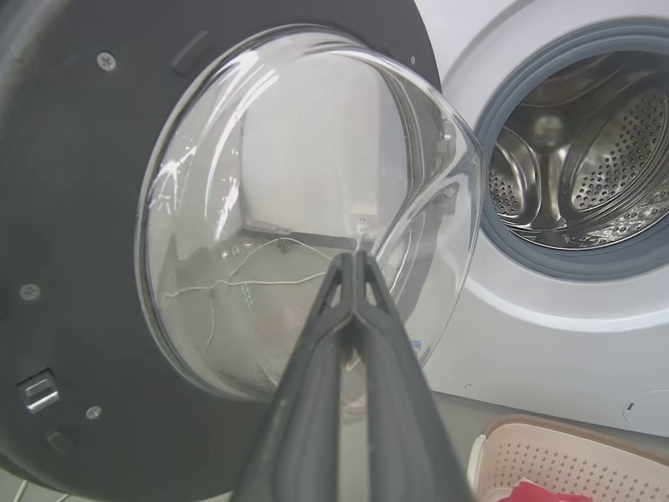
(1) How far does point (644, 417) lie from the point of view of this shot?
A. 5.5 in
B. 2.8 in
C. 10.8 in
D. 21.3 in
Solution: D
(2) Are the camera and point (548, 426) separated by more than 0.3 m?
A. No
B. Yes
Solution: B
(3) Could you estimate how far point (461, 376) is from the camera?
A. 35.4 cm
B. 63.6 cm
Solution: B
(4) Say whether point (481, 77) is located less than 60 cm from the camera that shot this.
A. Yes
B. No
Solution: A
